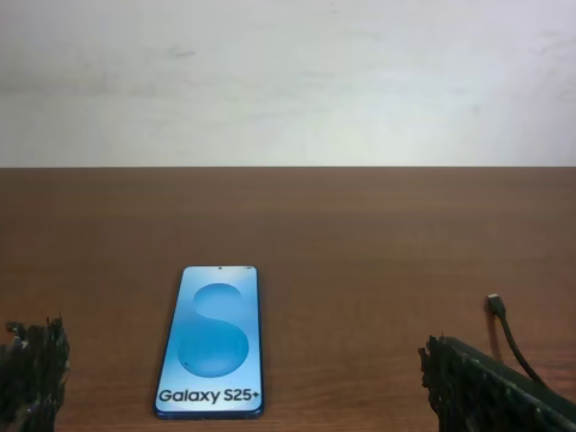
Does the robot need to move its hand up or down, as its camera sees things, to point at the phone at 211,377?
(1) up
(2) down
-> (2) down
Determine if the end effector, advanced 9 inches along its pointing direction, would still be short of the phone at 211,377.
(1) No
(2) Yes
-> (1) No
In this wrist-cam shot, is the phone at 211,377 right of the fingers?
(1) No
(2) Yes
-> (1) No
